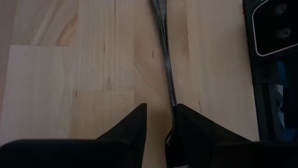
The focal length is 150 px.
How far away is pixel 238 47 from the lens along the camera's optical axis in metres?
0.131

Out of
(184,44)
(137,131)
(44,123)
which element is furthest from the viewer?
(184,44)

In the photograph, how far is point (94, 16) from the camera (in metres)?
0.119

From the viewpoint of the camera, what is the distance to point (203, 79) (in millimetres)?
123

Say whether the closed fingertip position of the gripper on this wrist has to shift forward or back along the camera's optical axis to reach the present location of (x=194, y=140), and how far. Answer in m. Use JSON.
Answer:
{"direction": "back", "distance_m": 0.035}

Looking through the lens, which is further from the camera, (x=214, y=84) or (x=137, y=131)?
(x=214, y=84)

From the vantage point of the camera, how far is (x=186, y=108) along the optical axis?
95mm

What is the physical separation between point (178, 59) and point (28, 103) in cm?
11.5

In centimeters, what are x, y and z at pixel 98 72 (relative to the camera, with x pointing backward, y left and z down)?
(-11.4, 3.8, -0.9)

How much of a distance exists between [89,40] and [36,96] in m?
0.055

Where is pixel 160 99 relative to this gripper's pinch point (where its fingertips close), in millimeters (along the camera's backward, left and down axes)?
(-7, 2, -8)

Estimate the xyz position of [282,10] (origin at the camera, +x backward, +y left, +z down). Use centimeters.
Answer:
(-10.6, -9.4, -5.3)

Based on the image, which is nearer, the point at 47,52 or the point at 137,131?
the point at 137,131

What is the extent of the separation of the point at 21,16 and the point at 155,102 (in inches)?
4.71

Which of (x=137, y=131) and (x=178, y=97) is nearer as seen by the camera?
(x=137, y=131)

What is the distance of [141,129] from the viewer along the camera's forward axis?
0.077m

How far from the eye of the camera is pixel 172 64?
0.122 metres

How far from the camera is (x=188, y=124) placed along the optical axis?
81 mm

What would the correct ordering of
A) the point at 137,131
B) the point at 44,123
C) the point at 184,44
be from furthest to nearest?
the point at 184,44 > the point at 44,123 > the point at 137,131

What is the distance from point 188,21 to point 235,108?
8.3 cm

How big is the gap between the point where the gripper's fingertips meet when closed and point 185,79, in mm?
33

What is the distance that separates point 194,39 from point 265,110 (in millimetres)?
84

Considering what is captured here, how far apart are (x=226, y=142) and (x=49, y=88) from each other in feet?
0.378

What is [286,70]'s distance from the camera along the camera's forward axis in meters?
0.117

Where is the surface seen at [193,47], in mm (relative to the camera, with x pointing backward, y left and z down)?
(-126, -37, -31)

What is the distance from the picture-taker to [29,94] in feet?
0.347

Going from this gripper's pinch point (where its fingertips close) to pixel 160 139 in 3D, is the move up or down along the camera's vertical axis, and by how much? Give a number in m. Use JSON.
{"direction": "down", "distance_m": 0.022}
